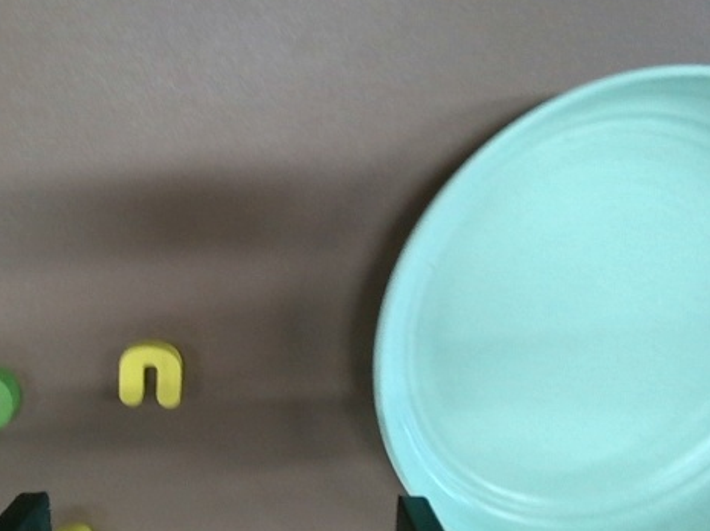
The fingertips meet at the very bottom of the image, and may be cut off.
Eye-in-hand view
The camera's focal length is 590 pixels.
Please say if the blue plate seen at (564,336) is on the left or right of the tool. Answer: Right
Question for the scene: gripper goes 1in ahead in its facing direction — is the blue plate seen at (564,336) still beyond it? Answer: Yep
